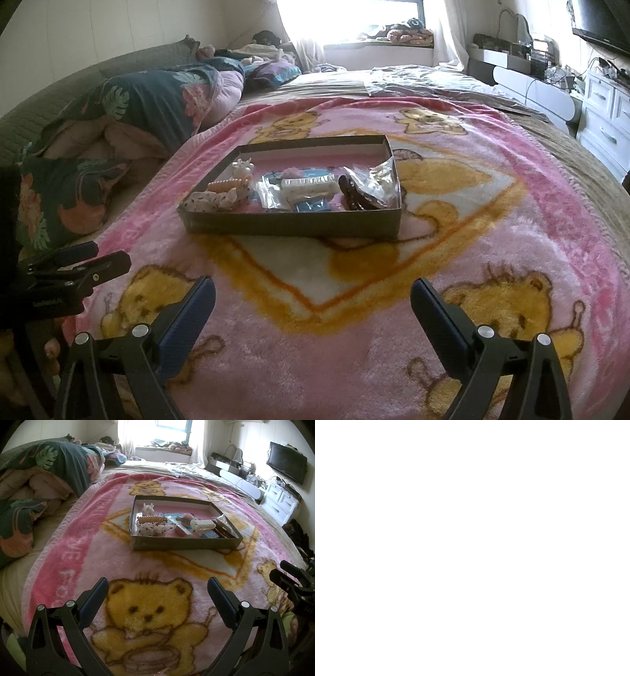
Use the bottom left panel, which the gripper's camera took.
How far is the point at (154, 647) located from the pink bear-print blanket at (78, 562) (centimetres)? 21.8 cm
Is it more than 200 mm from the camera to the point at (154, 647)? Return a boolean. false
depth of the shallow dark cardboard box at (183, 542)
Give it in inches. 10.1 in
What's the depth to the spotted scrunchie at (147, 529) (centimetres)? 24.7 cm
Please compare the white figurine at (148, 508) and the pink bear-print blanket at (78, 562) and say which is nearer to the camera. the pink bear-print blanket
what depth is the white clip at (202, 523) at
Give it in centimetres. 30.0 cm
